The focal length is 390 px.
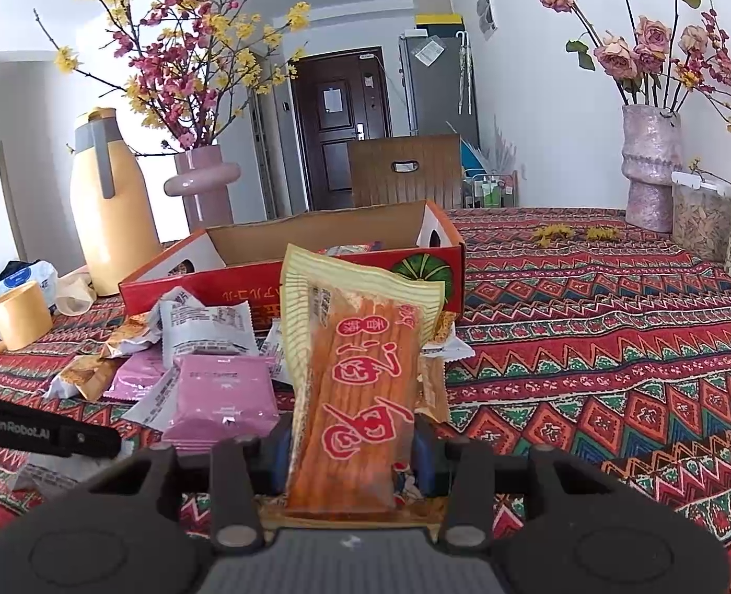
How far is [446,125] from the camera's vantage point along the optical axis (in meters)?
2.929

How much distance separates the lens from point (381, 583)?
0.141 ft

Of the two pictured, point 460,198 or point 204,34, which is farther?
point 460,198

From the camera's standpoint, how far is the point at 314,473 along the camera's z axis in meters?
0.109

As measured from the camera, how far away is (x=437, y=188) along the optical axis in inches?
50.91

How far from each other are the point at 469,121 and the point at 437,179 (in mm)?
2004

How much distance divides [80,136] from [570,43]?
2.772ft

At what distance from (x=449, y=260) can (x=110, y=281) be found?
52.4 cm

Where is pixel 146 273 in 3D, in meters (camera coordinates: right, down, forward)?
(-0.236, -0.030, 0.373)

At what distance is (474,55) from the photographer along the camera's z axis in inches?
98.80

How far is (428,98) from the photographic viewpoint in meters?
2.858

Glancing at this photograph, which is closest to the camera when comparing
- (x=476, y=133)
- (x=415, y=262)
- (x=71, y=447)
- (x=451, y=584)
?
(x=451, y=584)

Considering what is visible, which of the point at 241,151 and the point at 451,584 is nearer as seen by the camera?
the point at 451,584

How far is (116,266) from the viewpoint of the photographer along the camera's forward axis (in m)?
0.524

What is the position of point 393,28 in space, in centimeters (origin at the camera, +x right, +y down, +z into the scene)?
(35.5, -317.6, 378.3)

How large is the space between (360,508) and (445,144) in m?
1.310

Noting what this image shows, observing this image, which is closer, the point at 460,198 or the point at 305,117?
the point at 460,198

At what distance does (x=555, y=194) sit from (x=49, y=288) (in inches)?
66.53

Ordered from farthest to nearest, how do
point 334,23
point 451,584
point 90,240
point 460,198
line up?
point 334,23 > point 460,198 > point 90,240 > point 451,584

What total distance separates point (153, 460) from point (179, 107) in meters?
0.610

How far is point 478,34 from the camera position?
7.251 ft

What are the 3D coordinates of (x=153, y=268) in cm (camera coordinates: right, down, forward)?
(-23.6, -3.6, 39.0)

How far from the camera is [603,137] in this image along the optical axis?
97.0 centimetres
